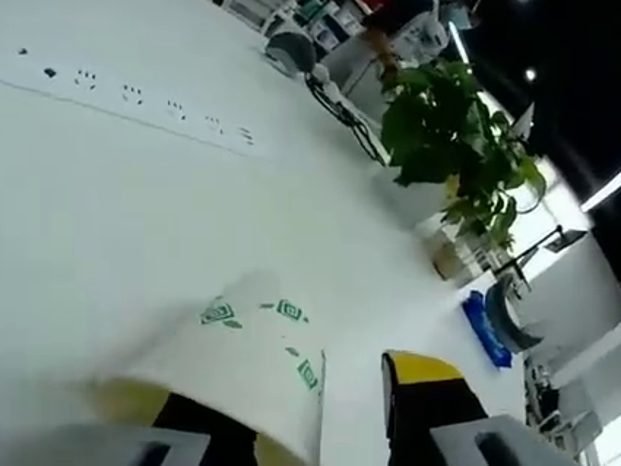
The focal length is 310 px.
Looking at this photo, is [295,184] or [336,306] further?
[295,184]

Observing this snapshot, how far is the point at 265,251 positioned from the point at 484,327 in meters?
0.486

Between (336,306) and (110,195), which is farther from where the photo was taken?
(336,306)

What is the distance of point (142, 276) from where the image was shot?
13.4 cm

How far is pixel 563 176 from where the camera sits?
164.80 inches

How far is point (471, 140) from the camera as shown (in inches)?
15.75

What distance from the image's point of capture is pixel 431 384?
7.9 cm

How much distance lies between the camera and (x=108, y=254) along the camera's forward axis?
125 mm

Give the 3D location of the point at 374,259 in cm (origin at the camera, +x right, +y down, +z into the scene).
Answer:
(7.6, 3.1, 35.9)

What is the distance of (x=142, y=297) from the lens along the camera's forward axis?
12.8cm

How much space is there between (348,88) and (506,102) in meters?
4.999

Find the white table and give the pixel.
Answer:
(16, 227)

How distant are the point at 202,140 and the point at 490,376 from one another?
1.847 ft

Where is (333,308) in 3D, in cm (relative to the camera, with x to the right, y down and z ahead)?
(1.8, 6.0, 23.9)

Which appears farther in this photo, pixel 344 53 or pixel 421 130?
pixel 344 53

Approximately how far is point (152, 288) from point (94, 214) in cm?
4.9

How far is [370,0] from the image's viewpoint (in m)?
4.374

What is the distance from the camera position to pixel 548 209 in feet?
13.789
